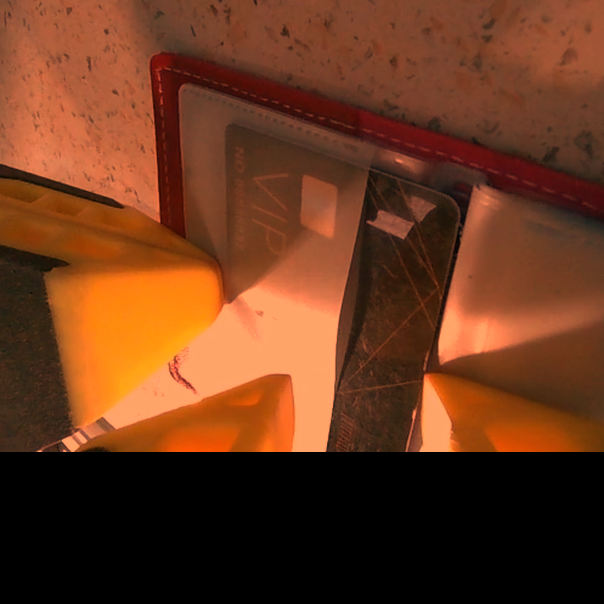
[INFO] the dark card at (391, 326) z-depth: 0.091 m
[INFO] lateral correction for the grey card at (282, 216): left
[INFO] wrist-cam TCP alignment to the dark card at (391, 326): 0.006 m right, 0.014 m up
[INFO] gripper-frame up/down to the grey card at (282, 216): 0.029 m up
